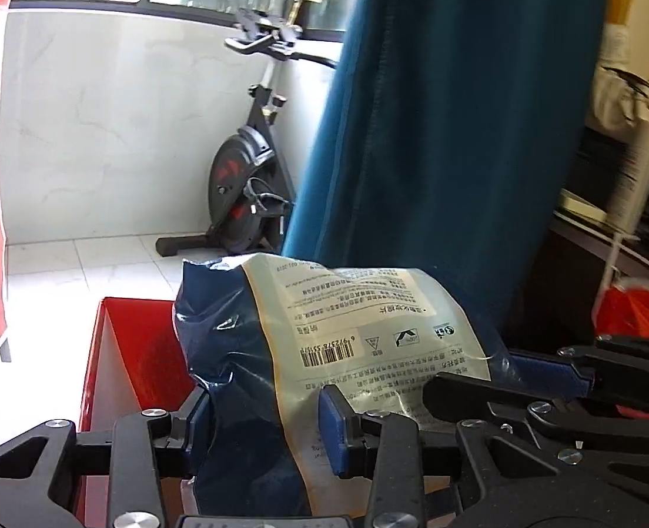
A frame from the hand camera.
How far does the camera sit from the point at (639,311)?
347 mm
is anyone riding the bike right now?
No, the bike is unoccupied.
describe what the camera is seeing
Black gripper fingers are around a navy and cream printed plastic package by a red container, with a blue curtain and an exercise bike on a tiled floor behind.
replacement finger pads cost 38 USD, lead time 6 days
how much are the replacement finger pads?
38 USD
